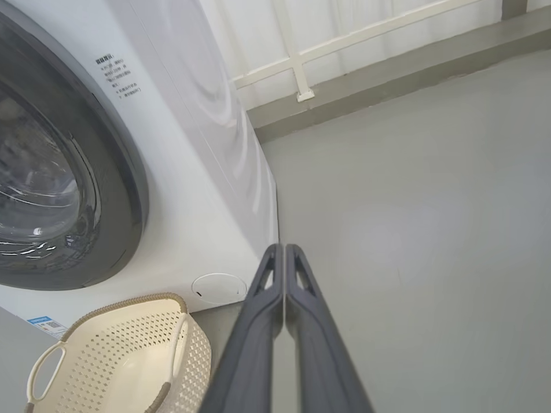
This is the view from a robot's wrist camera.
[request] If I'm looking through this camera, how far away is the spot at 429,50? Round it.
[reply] Depth: 100 cm.
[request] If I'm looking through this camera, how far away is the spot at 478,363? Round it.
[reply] Depth: 36 cm.
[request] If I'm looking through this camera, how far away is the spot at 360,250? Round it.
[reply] Depth: 57 cm.
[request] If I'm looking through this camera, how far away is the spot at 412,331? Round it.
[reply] Depth: 42 cm.
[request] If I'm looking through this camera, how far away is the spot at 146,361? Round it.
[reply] Depth: 58 cm.
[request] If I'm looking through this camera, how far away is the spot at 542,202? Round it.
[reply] Depth: 49 cm.
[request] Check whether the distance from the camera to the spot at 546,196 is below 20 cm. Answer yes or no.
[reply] no
